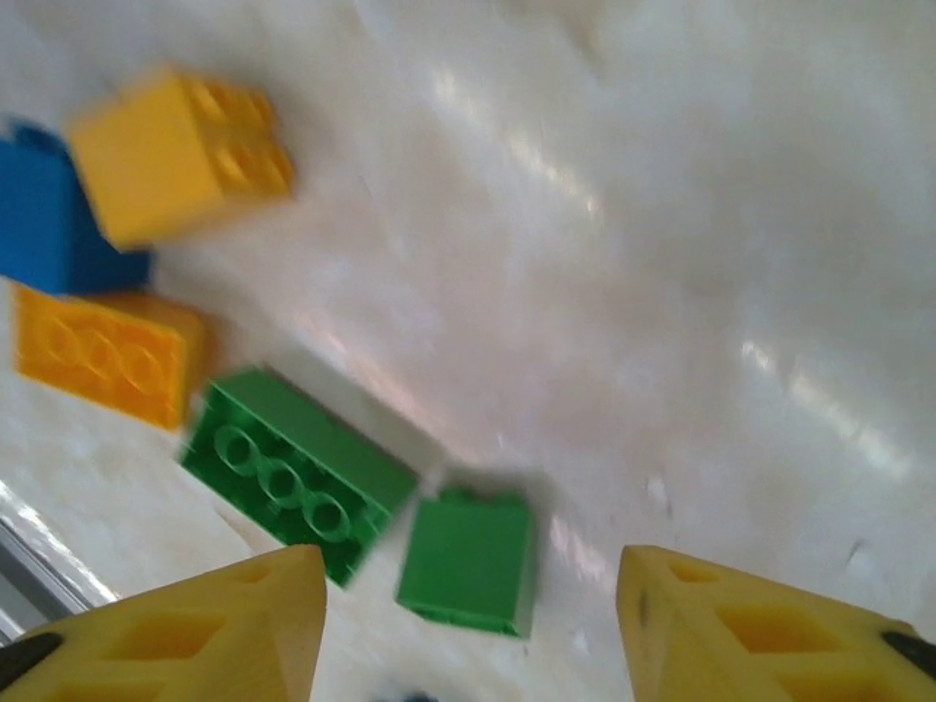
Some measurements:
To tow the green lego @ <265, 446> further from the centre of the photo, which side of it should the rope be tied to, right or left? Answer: Left
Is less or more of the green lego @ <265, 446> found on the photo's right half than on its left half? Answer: Less
